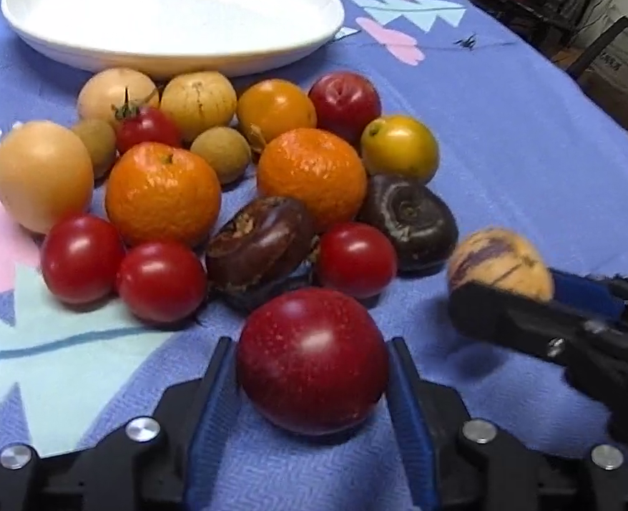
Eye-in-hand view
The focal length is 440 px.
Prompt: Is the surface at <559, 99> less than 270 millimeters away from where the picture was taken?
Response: No.

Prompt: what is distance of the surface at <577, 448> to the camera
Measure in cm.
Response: Around 14.9 centimeters.

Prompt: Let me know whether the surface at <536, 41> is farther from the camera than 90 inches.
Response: No.

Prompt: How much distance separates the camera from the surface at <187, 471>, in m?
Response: Maybe 0.068 meters.

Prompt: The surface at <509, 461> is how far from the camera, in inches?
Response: It's roughly 2.7 inches from the lens.

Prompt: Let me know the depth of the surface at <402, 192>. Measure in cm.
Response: I'd estimate 19.5 centimeters.

